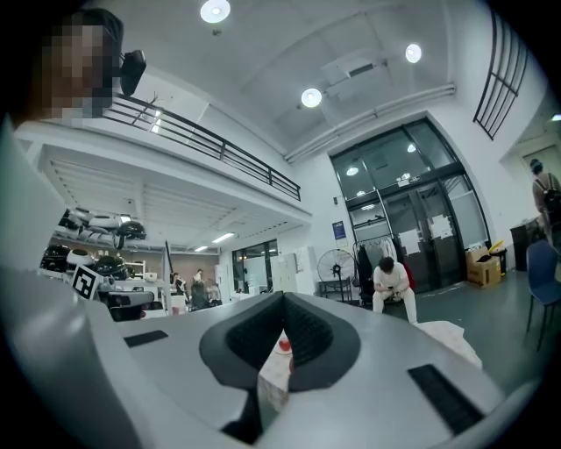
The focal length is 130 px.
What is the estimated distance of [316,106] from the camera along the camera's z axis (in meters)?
3.60

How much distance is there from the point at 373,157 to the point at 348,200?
5.772 feet

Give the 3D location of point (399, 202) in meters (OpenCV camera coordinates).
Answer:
(3.195, -0.654, 2.922)

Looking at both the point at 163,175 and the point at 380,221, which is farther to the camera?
the point at 380,221

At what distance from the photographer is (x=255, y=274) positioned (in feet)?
18.49

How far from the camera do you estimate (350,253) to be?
324.6cm

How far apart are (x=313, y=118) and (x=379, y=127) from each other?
2343 mm

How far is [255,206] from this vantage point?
8.377 feet

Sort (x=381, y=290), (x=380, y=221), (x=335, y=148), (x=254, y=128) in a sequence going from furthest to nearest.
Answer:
1. (x=335, y=148)
2. (x=254, y=128)
3. (x=380, y=221)
4. (x=381, y=290)

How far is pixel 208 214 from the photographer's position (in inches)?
126.01

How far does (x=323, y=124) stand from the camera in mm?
4261

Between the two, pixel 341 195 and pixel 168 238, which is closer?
pixel 341 195

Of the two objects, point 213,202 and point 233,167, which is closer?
point 233,167

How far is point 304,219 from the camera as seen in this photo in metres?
3.79

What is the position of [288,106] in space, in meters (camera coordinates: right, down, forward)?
(0.200, -4.065, 3.606)

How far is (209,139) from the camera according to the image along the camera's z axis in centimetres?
220.3

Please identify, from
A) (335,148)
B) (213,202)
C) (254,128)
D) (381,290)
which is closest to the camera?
(381,290)

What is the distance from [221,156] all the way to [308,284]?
3.64m

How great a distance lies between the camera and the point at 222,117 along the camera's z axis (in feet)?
9.28

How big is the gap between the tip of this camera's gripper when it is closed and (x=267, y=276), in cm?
553.1

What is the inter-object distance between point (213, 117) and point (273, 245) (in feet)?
15.37

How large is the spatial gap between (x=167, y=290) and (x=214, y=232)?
129.96 inches

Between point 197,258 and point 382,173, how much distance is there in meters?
8.59

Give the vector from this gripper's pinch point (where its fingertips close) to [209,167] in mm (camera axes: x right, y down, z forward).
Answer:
(-1117, -946, 1688)

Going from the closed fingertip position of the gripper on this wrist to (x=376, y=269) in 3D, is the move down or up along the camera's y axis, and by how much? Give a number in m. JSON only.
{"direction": "down", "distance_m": 0.715}

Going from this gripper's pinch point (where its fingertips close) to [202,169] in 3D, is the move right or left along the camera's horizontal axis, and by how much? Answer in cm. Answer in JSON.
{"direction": "left", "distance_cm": 121.8}

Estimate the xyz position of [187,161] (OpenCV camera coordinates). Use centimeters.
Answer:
(-140.1, -93.9, 157.9)
